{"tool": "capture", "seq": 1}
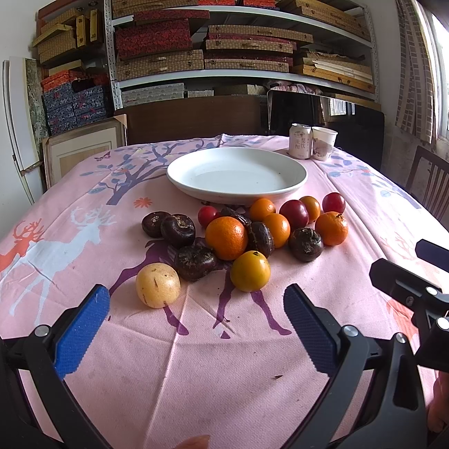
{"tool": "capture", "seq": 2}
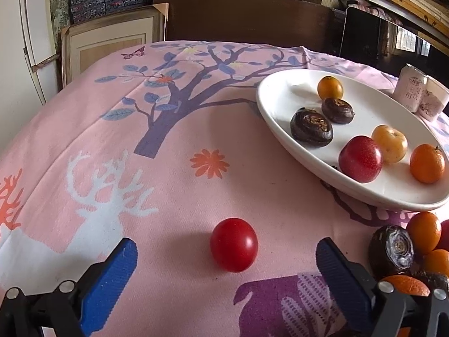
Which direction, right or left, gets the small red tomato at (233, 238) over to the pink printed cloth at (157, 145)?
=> Left
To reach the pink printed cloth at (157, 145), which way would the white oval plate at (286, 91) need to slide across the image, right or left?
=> Left
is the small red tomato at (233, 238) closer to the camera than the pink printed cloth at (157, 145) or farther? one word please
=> Closer
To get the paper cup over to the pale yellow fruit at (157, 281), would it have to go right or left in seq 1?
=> Left
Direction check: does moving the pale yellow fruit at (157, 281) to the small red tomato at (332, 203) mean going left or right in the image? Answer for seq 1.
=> Right
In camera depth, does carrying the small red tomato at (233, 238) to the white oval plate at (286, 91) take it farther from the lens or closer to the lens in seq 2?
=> Farther
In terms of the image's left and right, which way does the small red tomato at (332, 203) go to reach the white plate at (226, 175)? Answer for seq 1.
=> Left
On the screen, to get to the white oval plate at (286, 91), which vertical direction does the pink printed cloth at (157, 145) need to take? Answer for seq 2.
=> Up
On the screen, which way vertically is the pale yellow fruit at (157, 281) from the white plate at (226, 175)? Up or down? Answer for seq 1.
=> Down
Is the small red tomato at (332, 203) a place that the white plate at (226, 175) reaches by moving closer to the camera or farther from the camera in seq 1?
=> Closer
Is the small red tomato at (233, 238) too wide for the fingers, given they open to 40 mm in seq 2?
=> Nope
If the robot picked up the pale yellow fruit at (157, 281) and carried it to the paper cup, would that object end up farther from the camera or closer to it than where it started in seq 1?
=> Farther
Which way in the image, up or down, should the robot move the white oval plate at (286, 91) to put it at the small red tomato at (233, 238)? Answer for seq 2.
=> Down
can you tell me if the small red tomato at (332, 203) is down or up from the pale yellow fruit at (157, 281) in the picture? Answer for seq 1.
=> Up
